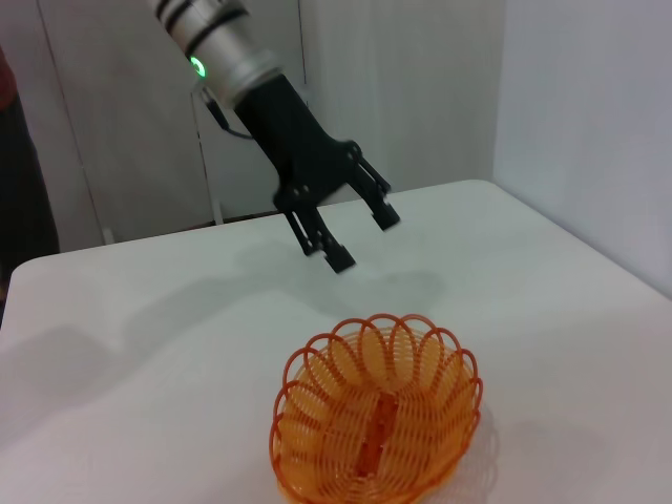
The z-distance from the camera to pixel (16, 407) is 51.4 centimeters.
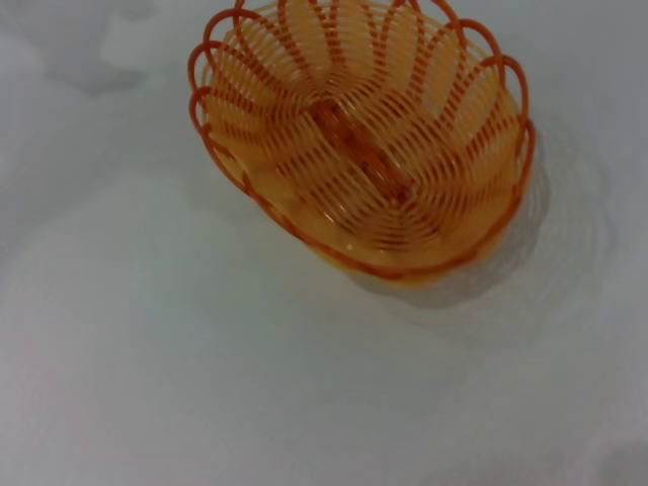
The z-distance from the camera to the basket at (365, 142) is 30.9 centimeters.
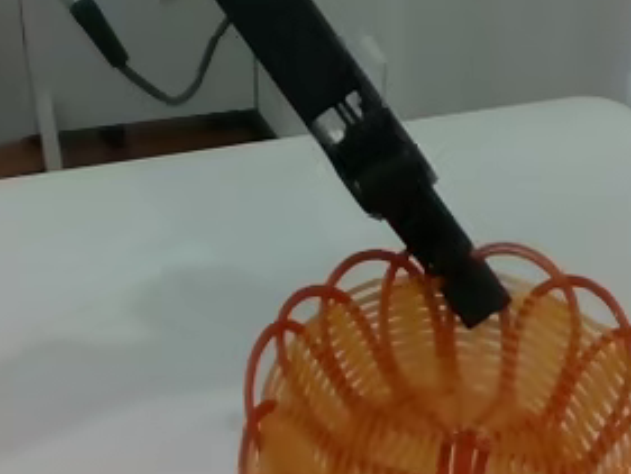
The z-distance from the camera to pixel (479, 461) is 48.4 centimeters.
